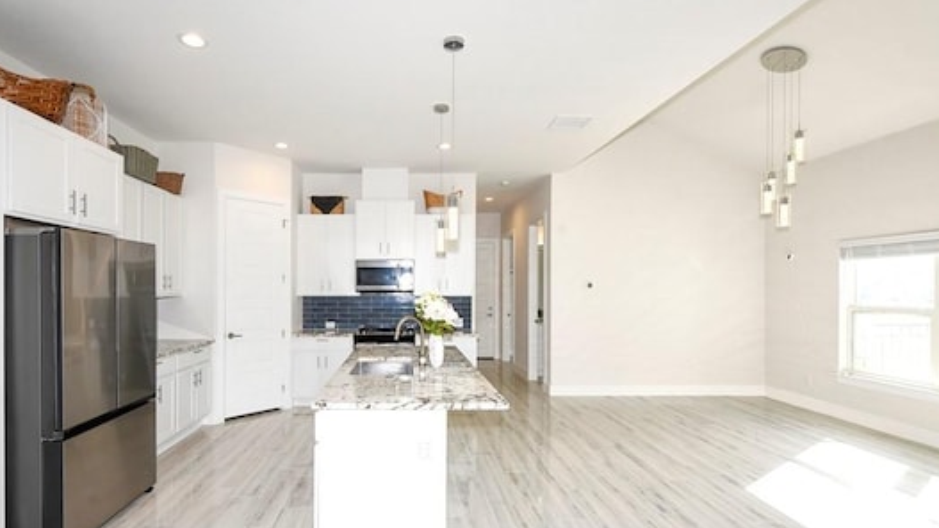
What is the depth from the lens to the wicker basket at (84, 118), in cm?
302.1
